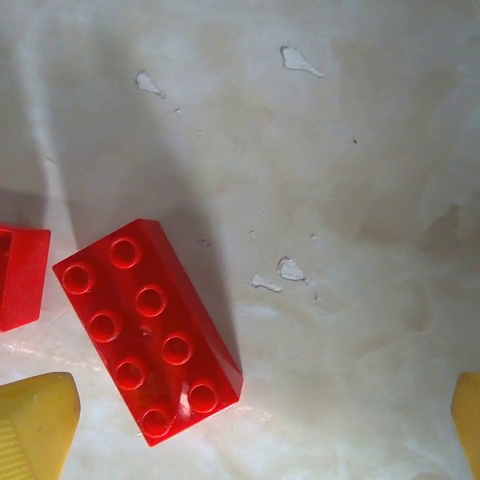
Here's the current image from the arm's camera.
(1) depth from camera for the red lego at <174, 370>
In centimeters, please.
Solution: About 11.7 centimeters.
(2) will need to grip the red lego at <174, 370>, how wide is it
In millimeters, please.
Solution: 34 millimeters, roughly.
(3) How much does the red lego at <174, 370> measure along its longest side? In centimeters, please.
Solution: 6.1 centimeters.
